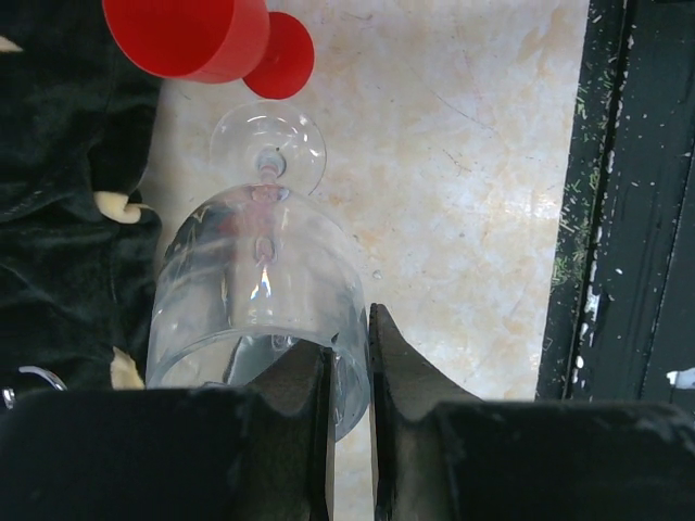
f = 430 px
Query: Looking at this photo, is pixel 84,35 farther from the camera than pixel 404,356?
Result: Yes
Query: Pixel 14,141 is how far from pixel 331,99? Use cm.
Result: 25 cm
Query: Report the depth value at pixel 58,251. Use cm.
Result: 33 cm
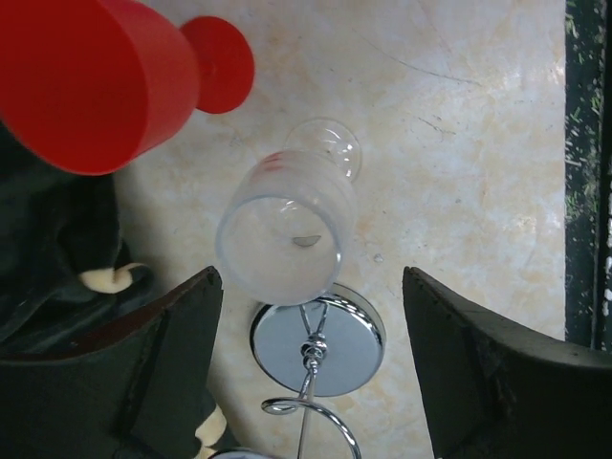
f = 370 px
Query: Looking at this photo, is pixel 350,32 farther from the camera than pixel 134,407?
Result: Yes
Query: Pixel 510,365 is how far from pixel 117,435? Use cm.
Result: 8 cm
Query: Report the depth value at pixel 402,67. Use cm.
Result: 29 cm
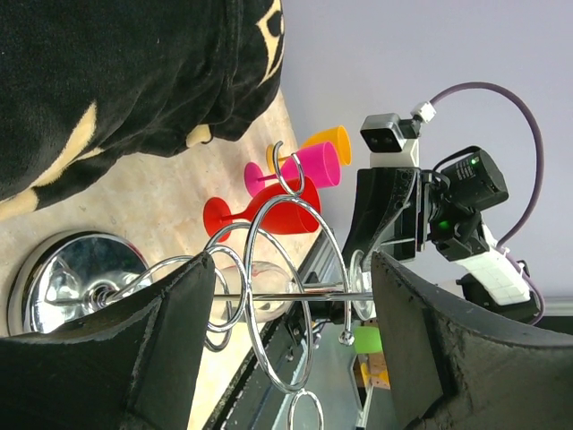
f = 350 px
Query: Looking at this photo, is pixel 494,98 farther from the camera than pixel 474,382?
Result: Yes
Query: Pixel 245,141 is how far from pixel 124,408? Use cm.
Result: 65 cm
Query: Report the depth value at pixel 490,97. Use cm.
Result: 78 cm
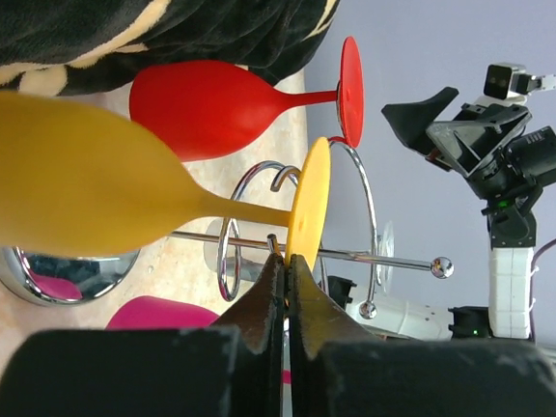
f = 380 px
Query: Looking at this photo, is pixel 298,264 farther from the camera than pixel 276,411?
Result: Yes
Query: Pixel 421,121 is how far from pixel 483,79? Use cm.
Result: 41 cm
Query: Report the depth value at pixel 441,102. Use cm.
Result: 52 cm
